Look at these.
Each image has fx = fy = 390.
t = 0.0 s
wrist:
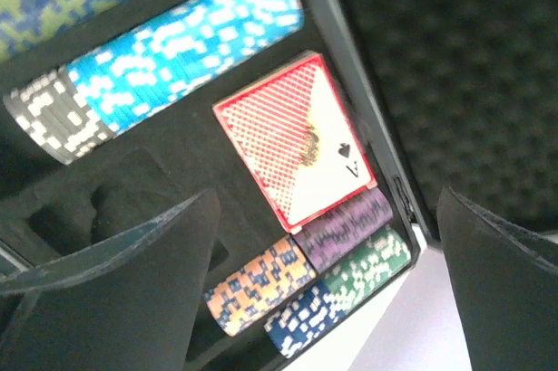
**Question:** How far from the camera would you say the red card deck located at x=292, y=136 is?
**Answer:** roughly 23.1 centimeters

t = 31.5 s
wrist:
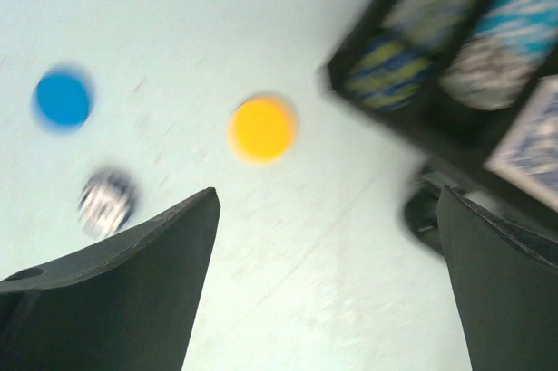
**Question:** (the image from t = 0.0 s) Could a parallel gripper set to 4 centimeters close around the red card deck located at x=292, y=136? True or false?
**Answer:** false

